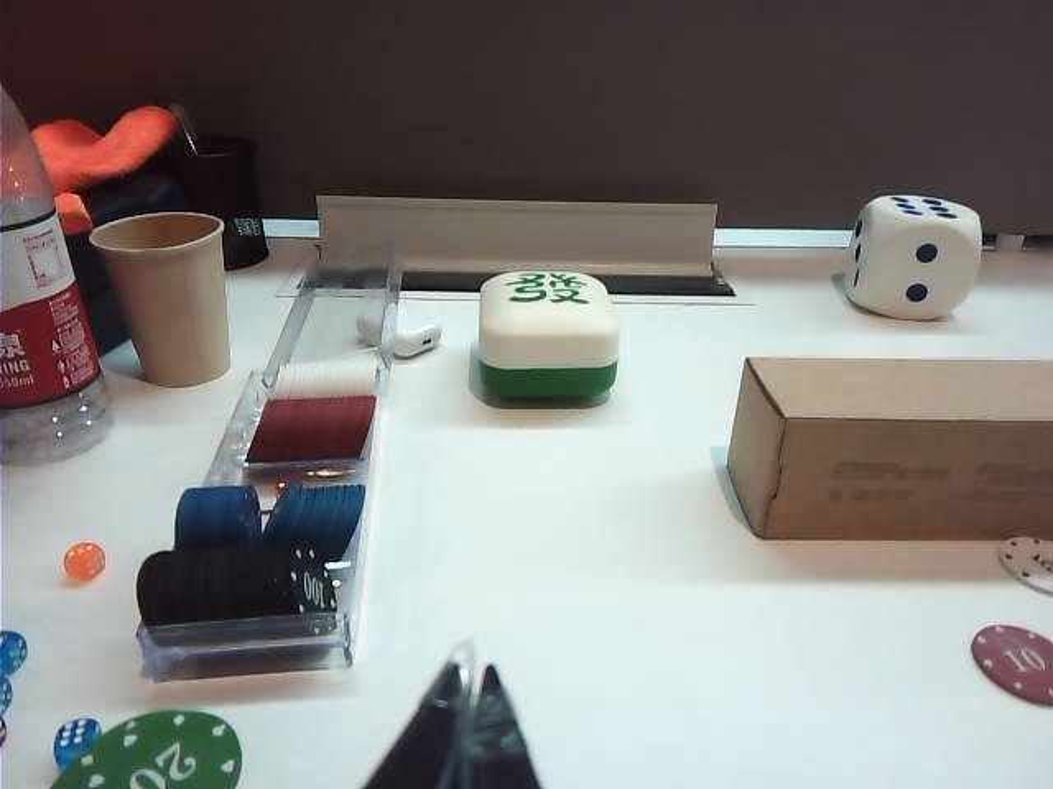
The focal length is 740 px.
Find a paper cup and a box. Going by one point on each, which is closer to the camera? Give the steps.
Paper cup: at (162, 258), depth ~ 42.9 cm
Box: at (849, 447), depth ~ 33.8 cm
Comparison: 33.8 < 42.9
Answer: box
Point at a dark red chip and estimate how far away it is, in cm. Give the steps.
Pixel: (320, 428)
Opposite edges: (256, 432), (369, 426)
Size in the image = sqrt((369 - 256)**2 + (432 - 426)**2) = 113 px
Real size ~ 5.6 cm
Distance = focal length * real size / size in the image = 740 * 5.6 / 113 = 36.7 cm
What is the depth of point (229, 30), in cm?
64.3
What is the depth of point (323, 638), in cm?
28.2
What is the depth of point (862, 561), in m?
0.349
